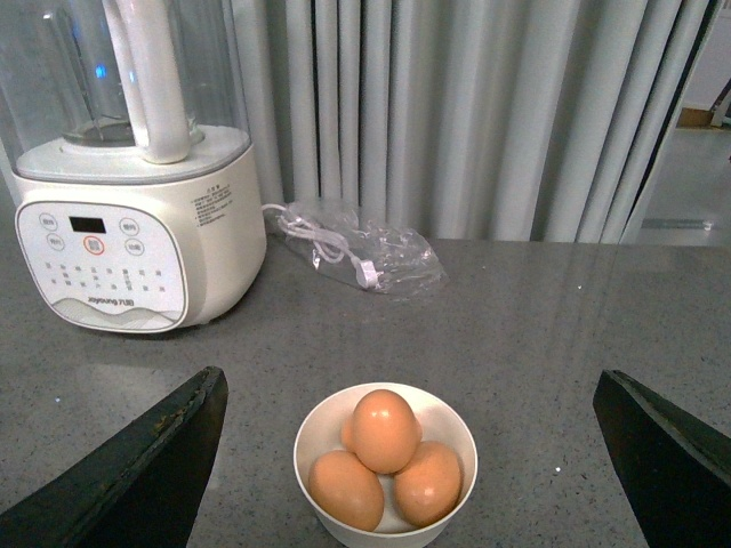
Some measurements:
To line up with the white bowl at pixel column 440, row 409, the gripper must shift right.
For the fingertips to be even with the egg, the arm must advance 4.6 in.
The gripper's remaining advance to be level with the white bowl is 6.3 in.
The up/down move of the end effector in its own frame that lines it up with the white bowl is 6.9 in down.
